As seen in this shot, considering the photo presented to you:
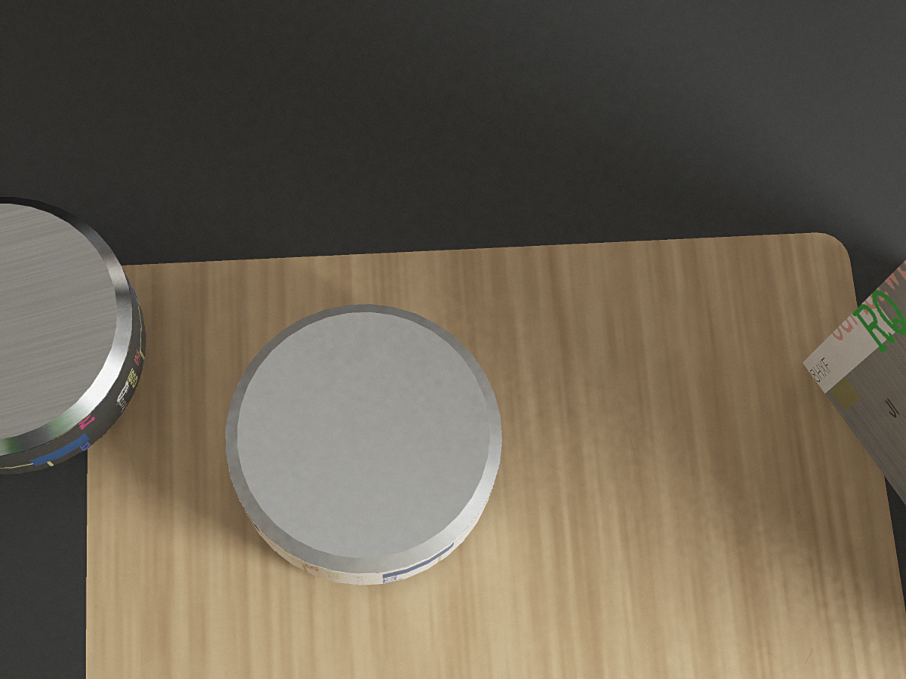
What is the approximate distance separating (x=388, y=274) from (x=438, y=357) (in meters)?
0.055

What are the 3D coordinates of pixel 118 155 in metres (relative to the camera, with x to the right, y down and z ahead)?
(-0.116, -0.064, 0.495)

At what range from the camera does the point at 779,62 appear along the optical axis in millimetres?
518

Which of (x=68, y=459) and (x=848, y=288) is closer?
(x=68, y=459)

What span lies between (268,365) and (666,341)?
0.137 metres

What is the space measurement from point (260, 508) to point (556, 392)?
11.0 cm

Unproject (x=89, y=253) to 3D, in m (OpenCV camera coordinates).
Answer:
(-0.114, -0.027, 0.447)

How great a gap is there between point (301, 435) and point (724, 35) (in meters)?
0.220

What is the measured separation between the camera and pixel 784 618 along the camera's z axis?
458 millimetres

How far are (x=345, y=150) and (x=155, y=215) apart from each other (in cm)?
6.9

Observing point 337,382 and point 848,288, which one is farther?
point 848,288

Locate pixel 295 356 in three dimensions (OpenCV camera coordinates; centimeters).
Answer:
(-4.9, 0.5, 44.0)

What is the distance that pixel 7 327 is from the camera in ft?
1.440

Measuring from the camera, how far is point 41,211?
1.478ft

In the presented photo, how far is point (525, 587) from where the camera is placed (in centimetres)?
45.8

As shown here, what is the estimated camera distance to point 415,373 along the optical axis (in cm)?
44.1

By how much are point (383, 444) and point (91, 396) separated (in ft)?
0.297

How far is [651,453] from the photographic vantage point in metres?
0.472

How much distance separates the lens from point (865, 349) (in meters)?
0.437

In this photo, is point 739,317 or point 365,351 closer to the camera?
point 365,351

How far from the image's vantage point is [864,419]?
46.4cm
